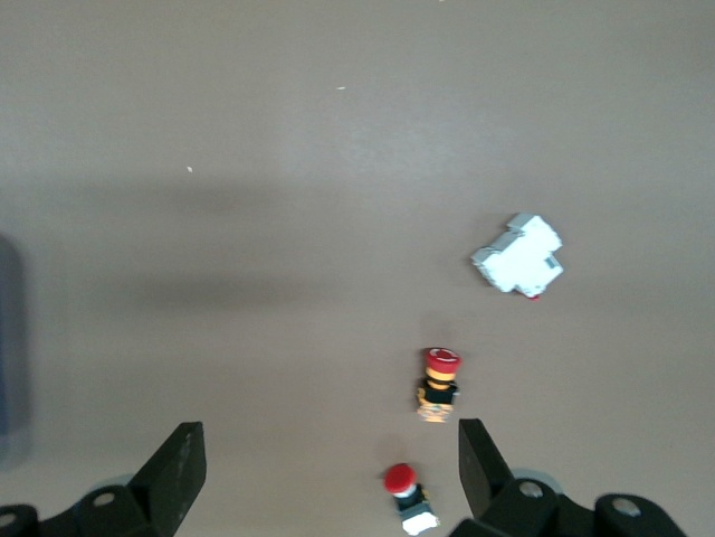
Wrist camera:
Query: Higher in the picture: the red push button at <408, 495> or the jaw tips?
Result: The jaw tips
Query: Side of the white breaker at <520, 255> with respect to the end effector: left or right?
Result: Right
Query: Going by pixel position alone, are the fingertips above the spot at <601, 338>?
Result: No
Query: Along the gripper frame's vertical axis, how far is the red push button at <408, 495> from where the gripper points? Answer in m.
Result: Down by 0.237 m
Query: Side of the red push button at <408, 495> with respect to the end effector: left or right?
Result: Right
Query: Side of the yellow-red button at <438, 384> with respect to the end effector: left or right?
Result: Right
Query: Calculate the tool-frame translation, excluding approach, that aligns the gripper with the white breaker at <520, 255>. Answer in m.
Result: Right by 0.176 m and up by 0.042 m
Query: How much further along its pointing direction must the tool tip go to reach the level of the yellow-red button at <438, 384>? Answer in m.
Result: 0.296 m
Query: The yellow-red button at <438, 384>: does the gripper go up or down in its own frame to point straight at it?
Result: Down
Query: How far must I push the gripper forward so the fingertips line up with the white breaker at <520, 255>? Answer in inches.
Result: 11.1 in
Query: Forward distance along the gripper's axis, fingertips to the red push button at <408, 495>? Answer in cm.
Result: 30.7 cm
